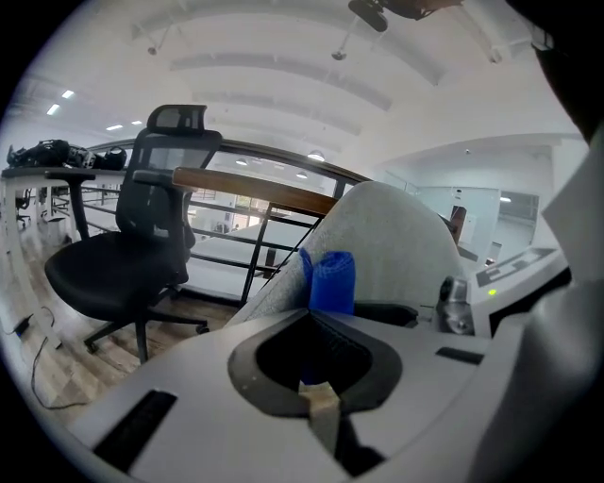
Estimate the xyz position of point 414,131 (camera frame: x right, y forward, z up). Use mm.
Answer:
(1923, 1757, 1895)

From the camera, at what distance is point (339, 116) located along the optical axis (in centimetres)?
318.2

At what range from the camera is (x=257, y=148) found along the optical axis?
27.77 inches

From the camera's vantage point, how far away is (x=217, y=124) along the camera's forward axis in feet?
12.683

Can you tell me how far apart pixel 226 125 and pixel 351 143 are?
4.446 metres

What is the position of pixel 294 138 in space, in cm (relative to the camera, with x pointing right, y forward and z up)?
(-35.0, 452.9, 368.5)

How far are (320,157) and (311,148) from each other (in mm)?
1904

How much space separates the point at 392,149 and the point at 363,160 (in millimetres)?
1070

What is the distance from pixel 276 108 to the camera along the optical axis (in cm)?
319.8

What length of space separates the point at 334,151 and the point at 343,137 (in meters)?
0.882

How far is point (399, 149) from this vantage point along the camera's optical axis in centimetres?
214.8

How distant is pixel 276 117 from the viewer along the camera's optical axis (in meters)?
3.586

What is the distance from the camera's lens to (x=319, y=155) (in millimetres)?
3569

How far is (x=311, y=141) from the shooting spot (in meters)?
4.588

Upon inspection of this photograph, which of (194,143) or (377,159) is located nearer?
(194,143)

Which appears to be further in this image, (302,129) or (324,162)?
(302,129)

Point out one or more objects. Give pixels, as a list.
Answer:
- cloth [327, 280]

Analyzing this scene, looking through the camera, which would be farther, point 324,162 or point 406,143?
point 406,143
